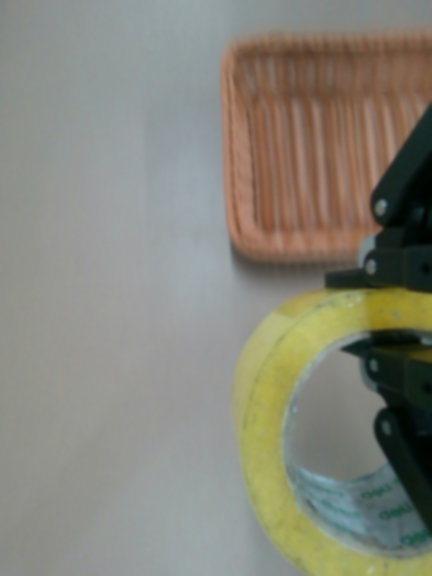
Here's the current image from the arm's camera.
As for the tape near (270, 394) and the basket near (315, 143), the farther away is the basket.
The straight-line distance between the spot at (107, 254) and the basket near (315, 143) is 280 millimeters.
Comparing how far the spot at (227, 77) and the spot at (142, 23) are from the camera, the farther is the spot at (142, 23).
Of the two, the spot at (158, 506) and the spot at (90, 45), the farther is the spot at (90, 45).
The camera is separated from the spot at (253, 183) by 408 millimeters.
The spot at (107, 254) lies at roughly 408 millimeters from the camera.
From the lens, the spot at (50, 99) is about 439 millimeters away.
